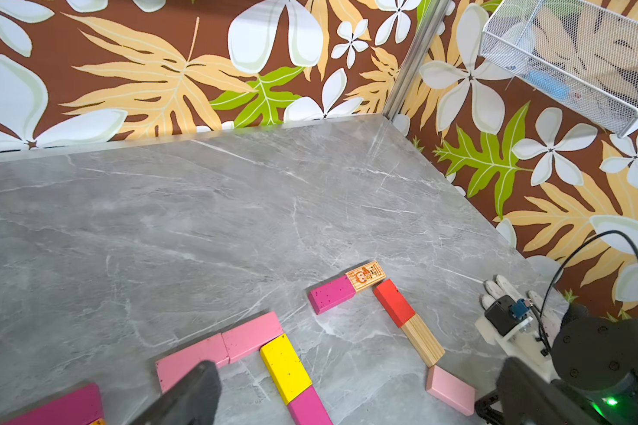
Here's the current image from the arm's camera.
Question: Please tell me how far I should go up or down in the gripper's frame to center on the magenta block @ (309, 414). Report lengths in m. Answer in a sentence.
Answer: In the gripper frame, the vertical correction needed to align with the magenta block @ (309, 414) is 0.218 m down.

Question: For alignment with the pink bar @ (210, 349), what lateral step should the arm take? Report lengths in m. Answer in a sentence.
Answer: Relative to the jaws, the side-to-side position of the pink bar @ (210, 349) is 0.152 m left.

Question: do i go right to grab the magenta block @ (309, 414)? Answer yes or no.
Answer: no

